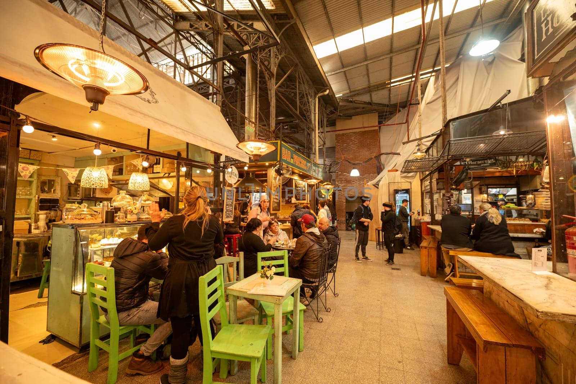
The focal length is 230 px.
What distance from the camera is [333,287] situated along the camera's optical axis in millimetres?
4789

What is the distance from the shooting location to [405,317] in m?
3.49

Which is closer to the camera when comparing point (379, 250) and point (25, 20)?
point (25, 20)

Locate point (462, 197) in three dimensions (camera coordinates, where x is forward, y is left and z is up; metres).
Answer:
(9.09, -6.83, -0.23)

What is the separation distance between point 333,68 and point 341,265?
8.02 m

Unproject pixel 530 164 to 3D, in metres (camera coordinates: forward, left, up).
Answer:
(5.84, -6.11, 0.70)

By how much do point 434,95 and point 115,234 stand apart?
935 centimetres

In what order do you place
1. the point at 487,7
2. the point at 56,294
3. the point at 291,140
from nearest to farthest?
the point at 56,294 < the point at 487,7 < the point at 291,140

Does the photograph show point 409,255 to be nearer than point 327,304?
No

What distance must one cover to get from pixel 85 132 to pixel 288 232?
6.31 metres

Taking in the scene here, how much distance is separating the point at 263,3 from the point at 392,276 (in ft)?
26.3

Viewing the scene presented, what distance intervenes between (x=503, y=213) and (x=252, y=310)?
904cm

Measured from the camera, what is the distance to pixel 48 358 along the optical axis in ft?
8.27

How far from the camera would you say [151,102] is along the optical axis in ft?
9.86

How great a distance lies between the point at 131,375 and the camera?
2266 mm

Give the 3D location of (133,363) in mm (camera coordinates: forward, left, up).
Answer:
(2273, 1515, -1675)

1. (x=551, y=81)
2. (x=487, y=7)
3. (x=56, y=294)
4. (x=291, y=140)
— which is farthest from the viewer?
(x=291, y=140)

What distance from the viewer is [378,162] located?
13578mm

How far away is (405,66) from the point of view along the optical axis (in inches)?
392

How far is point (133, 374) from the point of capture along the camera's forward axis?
227 centimetres

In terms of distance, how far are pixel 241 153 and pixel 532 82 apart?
7298 mm

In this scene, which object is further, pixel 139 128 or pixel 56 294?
pixel 139 128

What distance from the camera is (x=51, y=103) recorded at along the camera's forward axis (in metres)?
3.51
